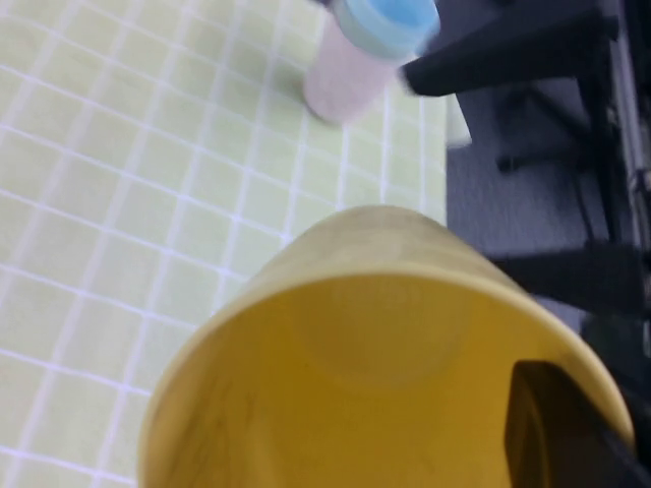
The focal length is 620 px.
(1) What distance is the spot at pixel (165,126) from the camera at (cm)?
Solution: 43.9 cm.
(2) What distance is the spot at pixel (243,186) from the camera at (cm)?
Solution: 44.1 cm.
(3) What distance is the spot at pixel (304,109) from the camera at (cm)?
Solution: 52.1 cm.
(4) What distance is the spot at pixel (221,18) from the camera at (cm)?
Solution: 53.7 cm.
